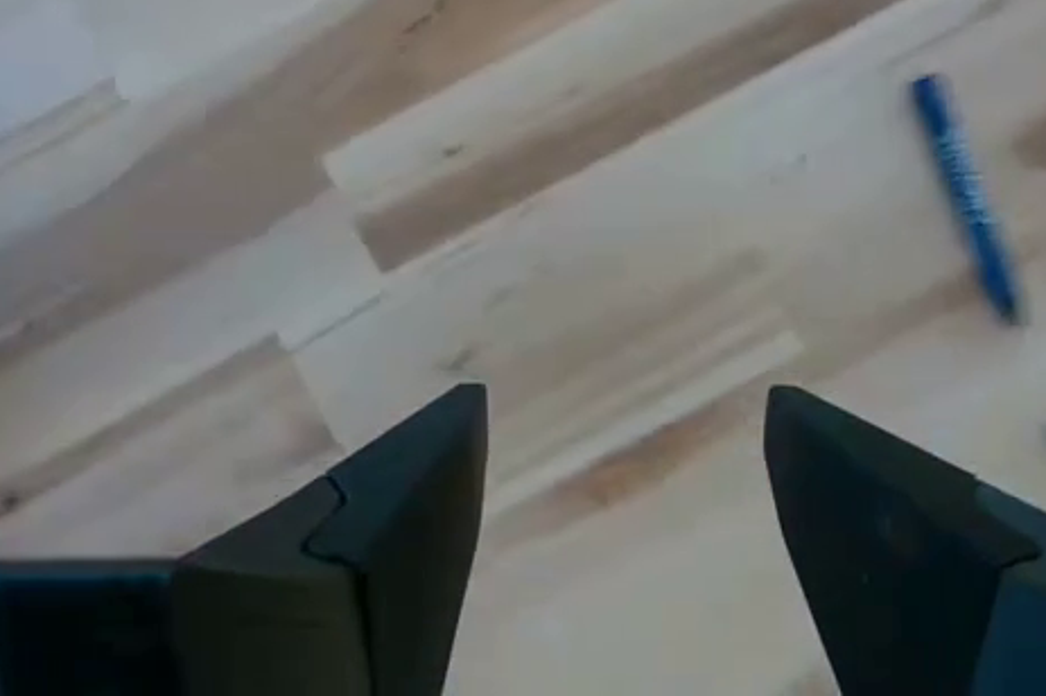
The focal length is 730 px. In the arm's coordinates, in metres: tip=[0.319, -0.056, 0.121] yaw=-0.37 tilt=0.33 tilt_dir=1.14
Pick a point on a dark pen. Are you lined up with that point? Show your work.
Dark pen: pixel (931, 87)
Spot straight below the gripper: (597, 347)
Gap right in the picture ≈ 0.110 m
Gap up in the picture ≈ 0.086 m
Picture right, in the arm's axes = (cos(yaw), sin(yaw)) = (cos(-0.37), sin(-0.37)) = (0.932, -0.362)
Picture up, in the arm's axes = (-sin(yaw), cos(yaw)) = (0.362, 0.932)
Move = gap right · picture right + gap up · picture up = 0.110 · (0.932, -0.362) + 0.086 · (0.362, 0.932) = (0.134, 0.040) m
Target = tip + move = (0.319, -0.056) + (0.134, 0.040) = (0.453, -0.016) m
Length of the move = √(0.134² + 0.040²) = 0.140 m
Lined up (within 0.02 m)? 0.140 ≥ 0.02, so no
